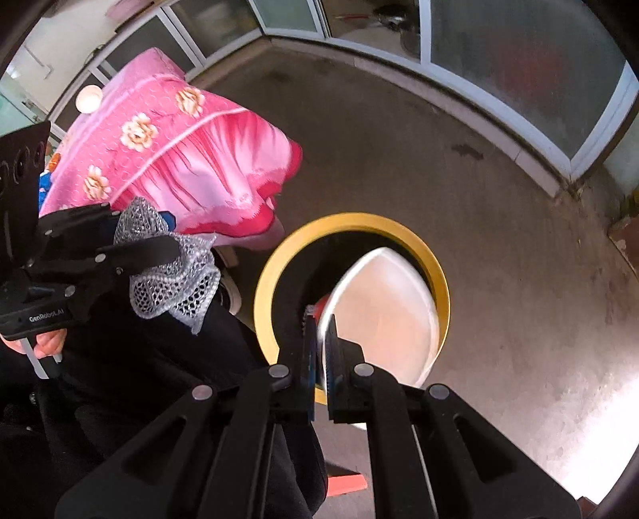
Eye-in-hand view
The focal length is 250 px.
the spot at (242,402) distance from lens - 6.3 centimetres.
the spot at (109,254) distance from viewpoint - 10.1 centimetres.
the spot at (365,174) distance from viewpoint - 68.7 centimetres.
distance camera to the spot at (396,248) - 36.0 centimetres.
distance between the spot at (365,174) and the spot at (482,344) - 57.1 centimetres.
lens-to-spot at (218,248) distance - 60.3 centimetres.
